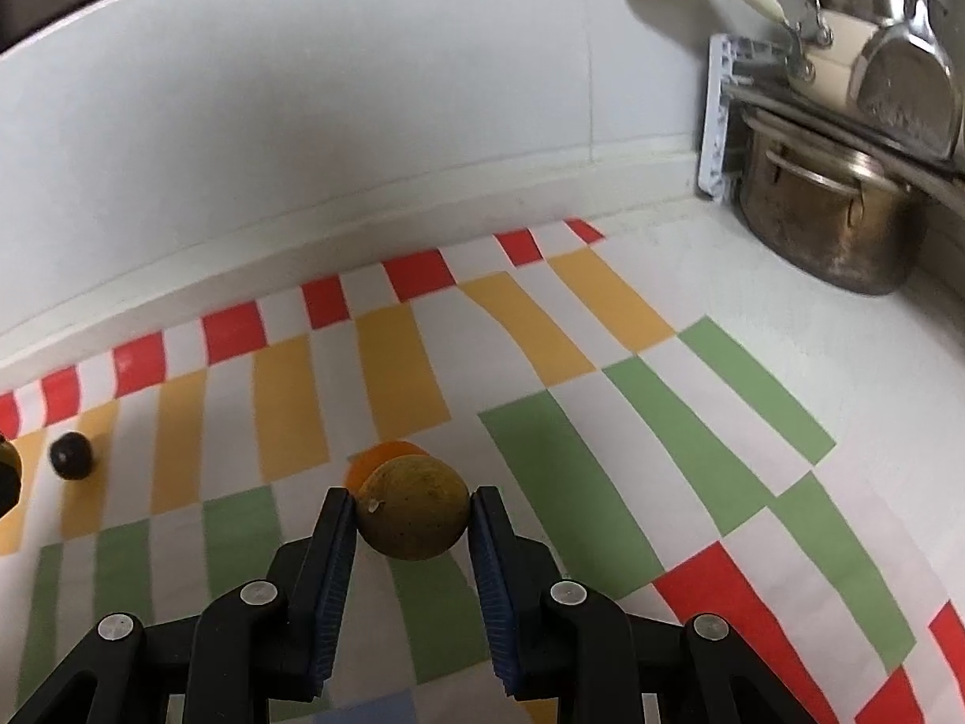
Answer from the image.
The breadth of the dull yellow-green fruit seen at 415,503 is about 2.7 centimeters.
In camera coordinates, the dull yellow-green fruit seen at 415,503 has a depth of 11.0 centimeters.
